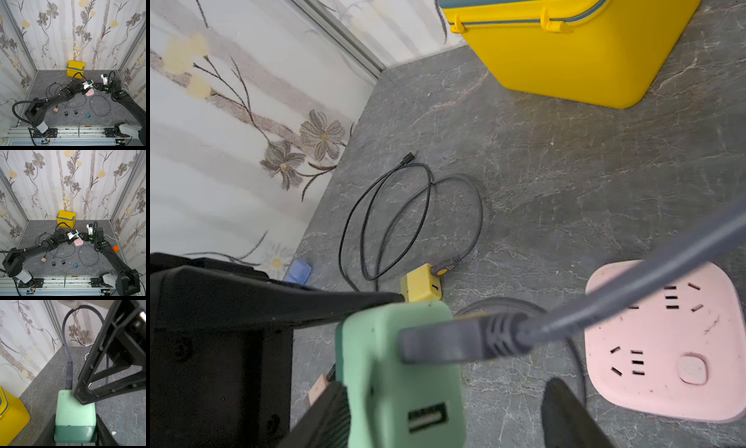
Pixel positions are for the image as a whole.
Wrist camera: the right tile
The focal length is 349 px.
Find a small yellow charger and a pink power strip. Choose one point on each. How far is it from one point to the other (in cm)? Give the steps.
Small yellow charger: pixel (421, 282), depth ≈ 41.4 cm
Pink power strip: pixel (670, 339), depth ≈ 23.3 cm
Difference in the image plane ≈ 17.5 cm
Depth difference = 41.4 - 23.3 = 18.1 cm
Distance = sqrt(difference in the image plane^2 + depth difference^2) = sqrt(17.5^2 + 18.1^2) = 25.2 cm
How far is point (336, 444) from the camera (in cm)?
8.7
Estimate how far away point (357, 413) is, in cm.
9.3
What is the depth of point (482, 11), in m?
0.358
